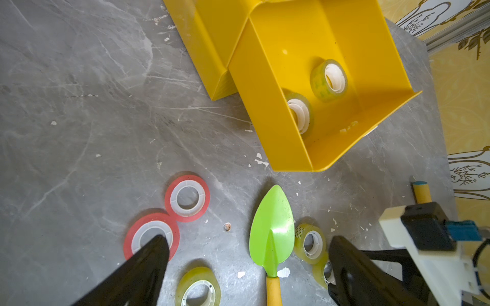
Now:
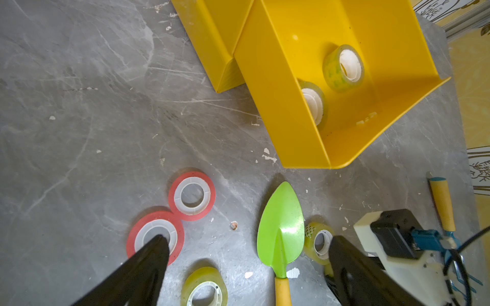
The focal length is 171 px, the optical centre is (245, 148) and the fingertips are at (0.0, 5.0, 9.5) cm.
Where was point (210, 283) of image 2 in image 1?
[204, 282]
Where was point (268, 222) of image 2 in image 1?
[260, 224]
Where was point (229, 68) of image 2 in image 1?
[224, 78]
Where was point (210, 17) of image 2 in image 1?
[206, 32]
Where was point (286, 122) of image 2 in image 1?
[274, 130]
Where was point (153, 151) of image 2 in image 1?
[151, 156]
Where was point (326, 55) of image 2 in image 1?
[313, 68]
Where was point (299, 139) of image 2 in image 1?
[286, 145]
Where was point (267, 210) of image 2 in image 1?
[259, 212]
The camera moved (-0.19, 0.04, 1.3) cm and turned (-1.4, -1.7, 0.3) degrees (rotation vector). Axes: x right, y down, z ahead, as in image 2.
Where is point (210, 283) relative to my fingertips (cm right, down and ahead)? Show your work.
Same point in image 1: (204, 282)
Lens distortion: small
With the camera's turn undone = (204, 282) rotated by (1.4, 1.7, -0.3) degrees = (211, 275)
Parallax in y = 275 - 283 = -8 px, too small to triangulate
Depth ~ 18.2 cm
Right of the camera ~ -3.8 cm
Down from the camera ~ 13.5 cm
Offset = (right, down, depth) - fingertips = (-3.8, 13.5, 18.2) - (0.0, 5.0, 9.5) = (-3.8, 8.5, 8.7) cm
Would closing now pinch that exact spot? no
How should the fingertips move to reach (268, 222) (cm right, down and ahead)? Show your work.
Same point in image 1: (260, 224)
Lens distortion: small
With the camera's turn undone = (260, 224) rotated by (1.4, 1.7, -0.3) degrees = (265, 219)
Parallax in x = 265 - 268 = -3 px, too small to triangulate
Depth ~ 22.2 cm
Right of the camera ~ 2.9 cm
Down from the camera ~ 9.0 cm
Offset = (right, down, depth) - fingertips = (2.9, 9.0, 22.2) - (0.0, 5.0, 9.5) = (2.9, 4.0, 12.7) cm
Would closing now pinch that exact spot? no
